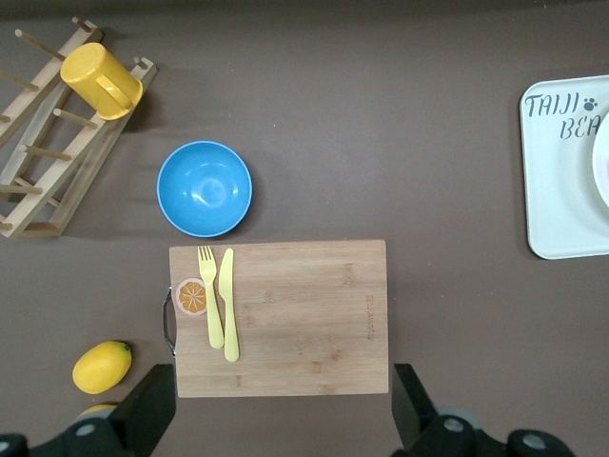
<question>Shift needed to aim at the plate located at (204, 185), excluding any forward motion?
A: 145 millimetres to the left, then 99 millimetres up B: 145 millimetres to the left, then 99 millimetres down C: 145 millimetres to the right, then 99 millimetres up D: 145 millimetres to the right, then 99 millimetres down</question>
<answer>A</answer>
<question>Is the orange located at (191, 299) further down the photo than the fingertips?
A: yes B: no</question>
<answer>B</answer>
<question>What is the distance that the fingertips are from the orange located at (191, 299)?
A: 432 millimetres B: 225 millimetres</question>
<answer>A</answer>
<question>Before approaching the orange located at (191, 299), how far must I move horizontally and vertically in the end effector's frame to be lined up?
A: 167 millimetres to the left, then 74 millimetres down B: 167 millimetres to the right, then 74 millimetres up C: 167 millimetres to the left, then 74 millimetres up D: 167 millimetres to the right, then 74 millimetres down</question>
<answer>A</answer>
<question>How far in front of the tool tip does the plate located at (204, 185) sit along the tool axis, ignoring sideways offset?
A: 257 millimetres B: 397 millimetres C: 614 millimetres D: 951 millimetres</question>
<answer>B</answer>
